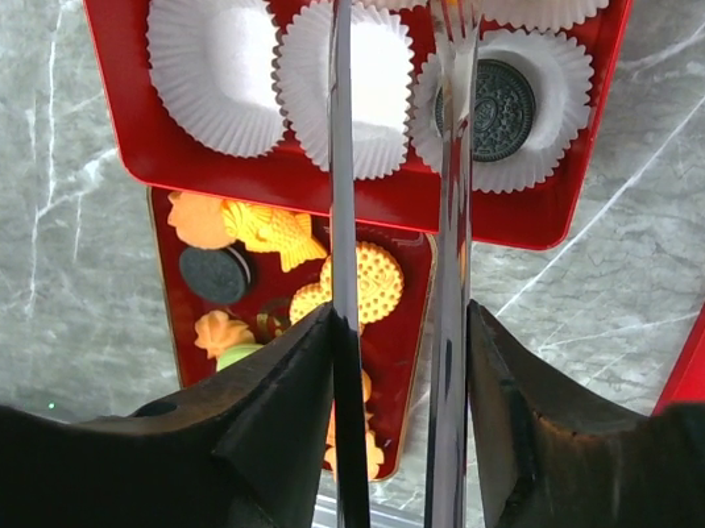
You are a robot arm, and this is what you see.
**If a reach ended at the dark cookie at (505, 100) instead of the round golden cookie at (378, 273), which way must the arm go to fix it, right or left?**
left

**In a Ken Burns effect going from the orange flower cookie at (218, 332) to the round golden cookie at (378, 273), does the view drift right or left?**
right

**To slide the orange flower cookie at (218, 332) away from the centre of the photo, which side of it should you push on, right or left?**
right

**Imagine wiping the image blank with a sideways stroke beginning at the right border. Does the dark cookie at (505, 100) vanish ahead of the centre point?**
yes

